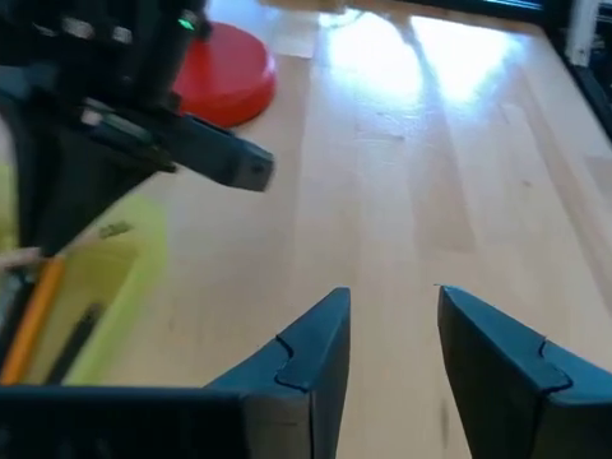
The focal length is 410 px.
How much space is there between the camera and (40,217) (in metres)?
0.22

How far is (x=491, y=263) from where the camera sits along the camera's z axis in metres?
0.31

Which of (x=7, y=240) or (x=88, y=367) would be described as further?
(x=7, y=240)

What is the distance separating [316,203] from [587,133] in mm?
338

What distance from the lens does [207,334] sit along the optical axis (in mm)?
255

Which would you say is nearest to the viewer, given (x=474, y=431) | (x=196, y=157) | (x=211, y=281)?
(x=474, y=431)

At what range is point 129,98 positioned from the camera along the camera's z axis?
199 millimetres

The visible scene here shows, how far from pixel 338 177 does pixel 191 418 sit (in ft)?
1.07

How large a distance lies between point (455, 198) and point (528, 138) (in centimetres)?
14.2

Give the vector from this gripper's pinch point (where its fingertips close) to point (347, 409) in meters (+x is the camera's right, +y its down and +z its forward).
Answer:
(0.004, 0.084, 0.127)

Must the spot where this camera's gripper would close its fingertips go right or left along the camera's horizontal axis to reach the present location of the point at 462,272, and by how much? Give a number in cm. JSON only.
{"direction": "right", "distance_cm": 9.9}

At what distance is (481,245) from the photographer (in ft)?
1.06

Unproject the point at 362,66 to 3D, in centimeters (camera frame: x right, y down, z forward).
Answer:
(6.5, -18.5, 46.7)

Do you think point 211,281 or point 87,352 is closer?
point 87,352

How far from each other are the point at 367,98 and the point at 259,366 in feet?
1.33

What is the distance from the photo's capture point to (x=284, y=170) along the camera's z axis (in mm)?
352

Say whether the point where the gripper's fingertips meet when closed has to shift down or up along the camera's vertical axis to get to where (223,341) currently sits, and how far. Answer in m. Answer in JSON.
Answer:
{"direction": "down", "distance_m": 0.047}

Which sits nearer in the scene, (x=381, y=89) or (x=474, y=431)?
(x=474, y=431)

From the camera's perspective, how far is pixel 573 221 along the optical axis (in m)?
0.35

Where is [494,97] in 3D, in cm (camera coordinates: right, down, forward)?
(21.9, -15.4, 46.3)

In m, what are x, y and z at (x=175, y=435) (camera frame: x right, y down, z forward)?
(-0.011, 0.018, 0.036)

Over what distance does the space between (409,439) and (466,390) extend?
0.17m

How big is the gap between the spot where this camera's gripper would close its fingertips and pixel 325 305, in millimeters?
23

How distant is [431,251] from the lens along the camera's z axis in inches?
12.40

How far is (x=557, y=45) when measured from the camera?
0.56 m

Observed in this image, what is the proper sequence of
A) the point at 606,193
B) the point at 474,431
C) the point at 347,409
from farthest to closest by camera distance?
the point at 606,193, the point at 347,409, the point at 474,431

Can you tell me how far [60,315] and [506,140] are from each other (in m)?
0.41
